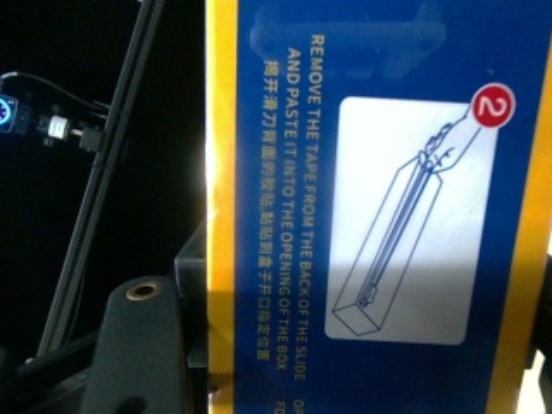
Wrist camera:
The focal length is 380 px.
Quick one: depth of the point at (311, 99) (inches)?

2.5 inches, roughly.

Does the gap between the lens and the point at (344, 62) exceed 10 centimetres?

no

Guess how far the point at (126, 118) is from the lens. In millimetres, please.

Roughly 835 millimetres.

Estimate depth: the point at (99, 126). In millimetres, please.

Roughly 831 millimetres from the viewpoint.

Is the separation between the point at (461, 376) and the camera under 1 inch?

no

